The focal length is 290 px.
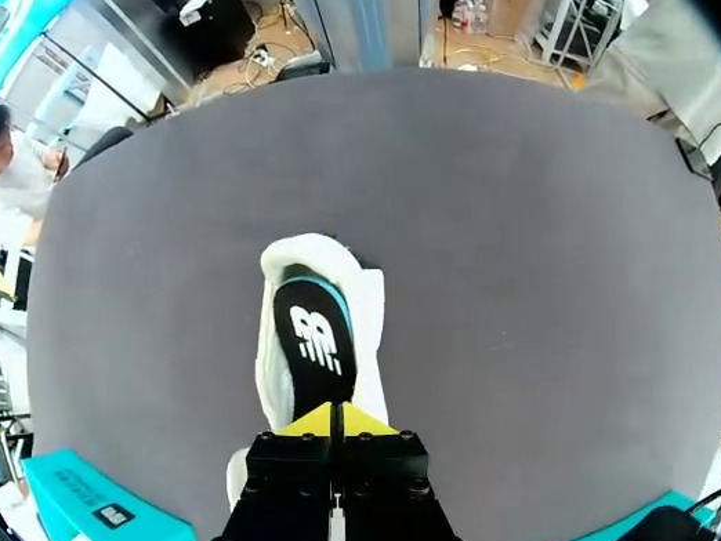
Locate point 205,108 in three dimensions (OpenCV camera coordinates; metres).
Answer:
(-0.247, -0.275, 0.378)

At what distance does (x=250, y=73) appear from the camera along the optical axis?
4.723 ft

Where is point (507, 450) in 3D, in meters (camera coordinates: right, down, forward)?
(0.152, 0.175, 0.224)

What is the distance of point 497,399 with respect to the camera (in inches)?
9.42

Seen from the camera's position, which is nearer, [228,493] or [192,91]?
[228,493]

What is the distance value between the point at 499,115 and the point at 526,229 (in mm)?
160

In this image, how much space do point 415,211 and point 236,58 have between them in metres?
2.104

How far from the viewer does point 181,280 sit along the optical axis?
0.309 m

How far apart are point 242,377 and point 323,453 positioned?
242mm

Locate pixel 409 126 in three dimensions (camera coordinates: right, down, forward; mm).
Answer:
(60, -172, 316)

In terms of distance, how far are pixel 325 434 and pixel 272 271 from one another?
13.0 centimetres

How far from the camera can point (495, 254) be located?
10.67 inches

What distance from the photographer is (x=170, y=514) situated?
23.7cm

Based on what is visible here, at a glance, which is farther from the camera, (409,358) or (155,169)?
(155,169)

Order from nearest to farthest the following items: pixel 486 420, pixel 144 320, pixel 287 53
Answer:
pixel 486 420, pixel 144 320, pixel 287 53

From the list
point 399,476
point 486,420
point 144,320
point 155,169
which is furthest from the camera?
point 155,169

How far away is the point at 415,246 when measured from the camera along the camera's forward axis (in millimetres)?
283

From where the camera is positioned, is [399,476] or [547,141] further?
[547,141]

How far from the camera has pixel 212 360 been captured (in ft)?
0.925

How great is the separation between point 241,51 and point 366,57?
158.8 cm

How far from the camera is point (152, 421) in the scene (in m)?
0.273

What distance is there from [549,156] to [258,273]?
1.221 feet

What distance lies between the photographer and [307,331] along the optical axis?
20.1 cm
